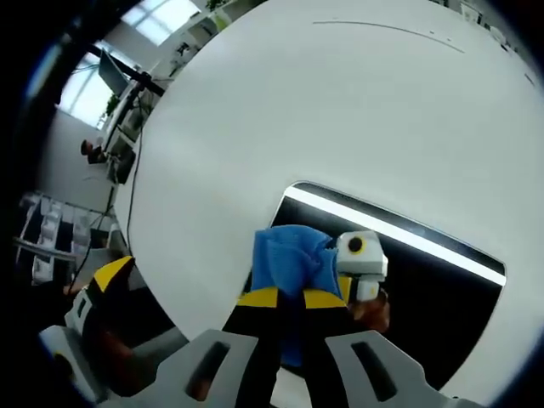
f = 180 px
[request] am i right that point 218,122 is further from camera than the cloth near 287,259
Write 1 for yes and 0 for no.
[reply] 1
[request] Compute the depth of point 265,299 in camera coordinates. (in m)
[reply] 0.09 m
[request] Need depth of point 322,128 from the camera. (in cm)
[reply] 15 cm
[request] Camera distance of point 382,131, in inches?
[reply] 5 in
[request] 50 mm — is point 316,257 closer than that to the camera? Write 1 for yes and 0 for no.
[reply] 0
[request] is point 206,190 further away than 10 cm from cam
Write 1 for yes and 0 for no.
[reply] 1
